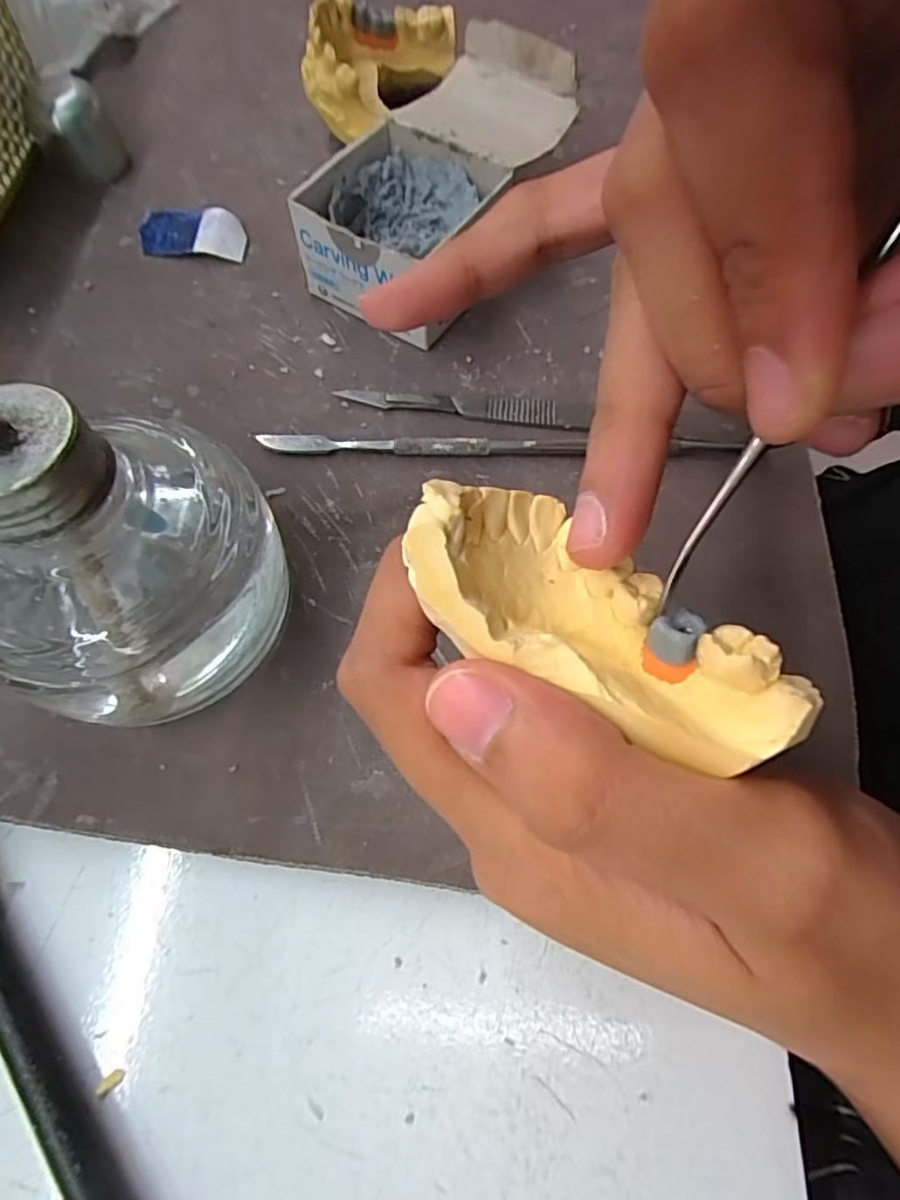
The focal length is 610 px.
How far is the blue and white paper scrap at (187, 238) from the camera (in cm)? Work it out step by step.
Opposite edges: (139, 228), (248, 237)
True size ≈ 4.2 cm
Size in the image = √((248 − 139)² + (237 − 228)²) = 109 px
Distance from the camera = focal length × true size ÷ size in the image = 610 × 4.2 ÷ 109 = 23.5 cm
